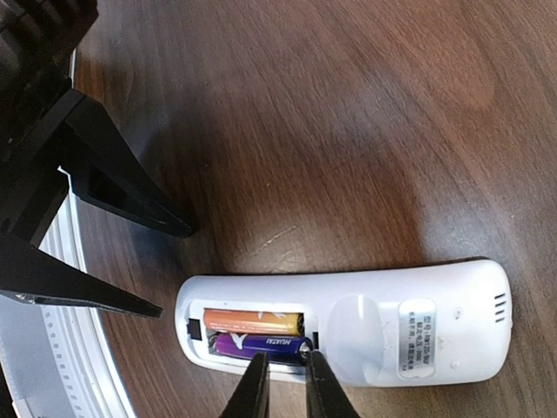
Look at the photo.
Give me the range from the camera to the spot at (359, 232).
~0.114 m

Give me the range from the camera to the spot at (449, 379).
~0.079 m

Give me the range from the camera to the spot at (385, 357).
~0.085 m

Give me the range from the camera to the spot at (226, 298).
~0.116 m

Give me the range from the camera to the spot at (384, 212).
~0.111 m

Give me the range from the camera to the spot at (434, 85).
~0.105 m

